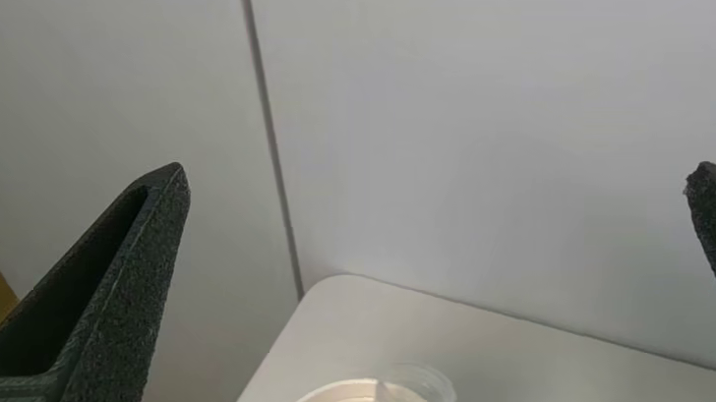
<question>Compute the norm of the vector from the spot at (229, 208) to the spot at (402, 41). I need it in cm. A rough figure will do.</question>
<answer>A string stretched from the spot at (229, 208) to the spot at (402, 41) would measure 22 centimeters.</answer>
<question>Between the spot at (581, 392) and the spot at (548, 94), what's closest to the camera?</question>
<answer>From the camera's viewpoint, the closer of the spot at (581, 392) and the spot at (548, 94) is the spot at (548, 94).</answer>
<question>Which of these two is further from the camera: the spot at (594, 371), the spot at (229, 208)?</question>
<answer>Comparing the spot at (594, 371) with the spot at (229, 208), the object at greater depth is the spot at (229, 208).</answer>
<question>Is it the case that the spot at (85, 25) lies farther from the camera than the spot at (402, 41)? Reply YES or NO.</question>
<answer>YES</answer>
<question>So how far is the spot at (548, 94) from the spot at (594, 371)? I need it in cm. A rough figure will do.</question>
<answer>The real-world distance between the spot at (548, 94) and the spot at (594, 371) is approximately 18 centimeters.</answer>
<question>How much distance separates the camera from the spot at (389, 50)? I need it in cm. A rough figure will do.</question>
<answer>Looking through the camera, the spot at (389, 50) is about 33 centimeters away.</answer>
